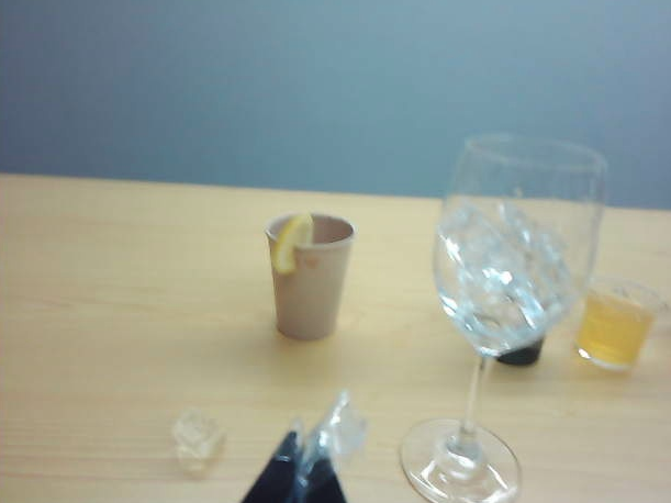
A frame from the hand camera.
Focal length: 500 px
### Find the real distance, not the image one, between the surface at (651, 73) and the surface at (37, 100).
a) 160 cm
b) 92 cm
b

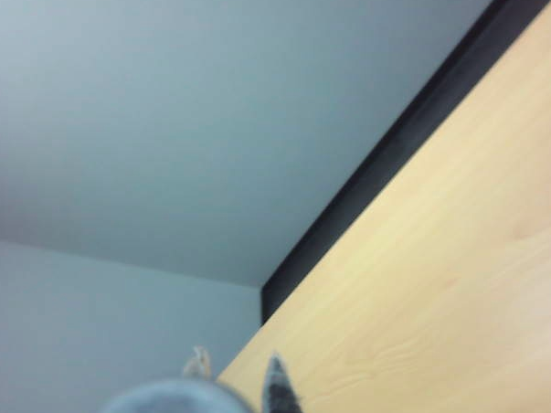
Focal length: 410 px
### Find the real distance, not the image one, between the surface at (392, 154) and the surface at (84, 180).
a) 27 cm
b) 83 cm
c) 148 cm
d) 47 cm
c

